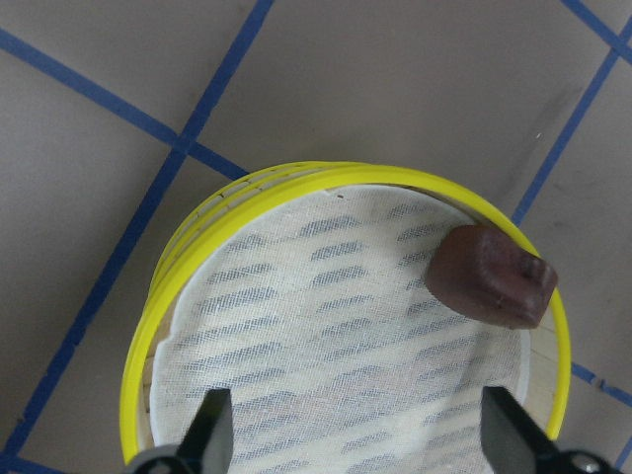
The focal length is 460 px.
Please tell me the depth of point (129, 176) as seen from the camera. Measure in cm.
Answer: 29.0
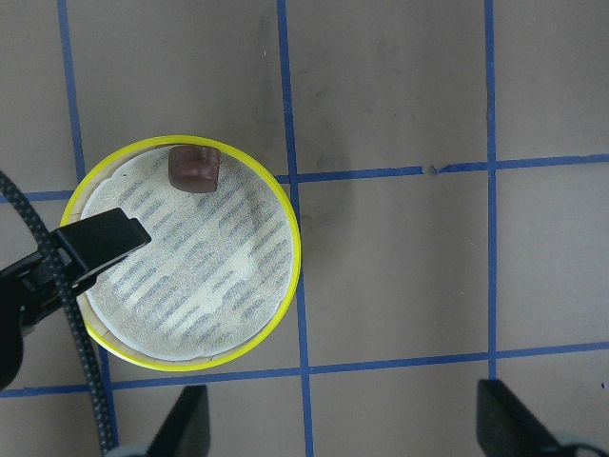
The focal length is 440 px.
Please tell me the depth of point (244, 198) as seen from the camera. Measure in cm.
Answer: 43.1
